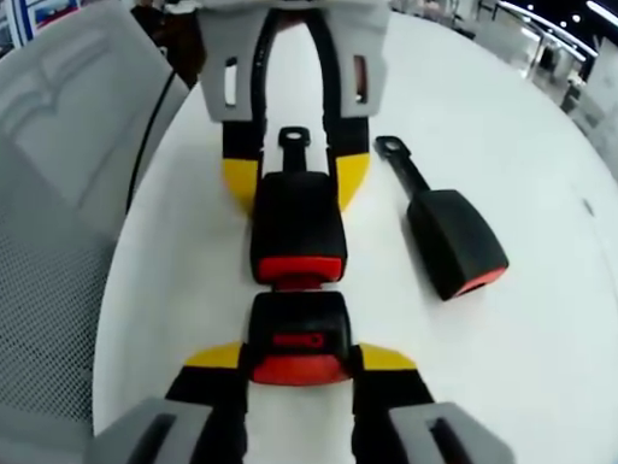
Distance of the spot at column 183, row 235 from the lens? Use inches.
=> Around 6.3 inches.
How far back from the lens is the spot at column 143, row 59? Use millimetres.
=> Around 204 millimetres.
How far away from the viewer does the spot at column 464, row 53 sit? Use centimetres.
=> Around 58.9 centimetres.
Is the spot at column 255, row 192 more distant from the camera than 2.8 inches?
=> Yes.
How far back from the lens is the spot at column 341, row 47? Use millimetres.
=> Around 100 millimetres.
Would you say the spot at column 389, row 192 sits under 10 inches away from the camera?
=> Yes.
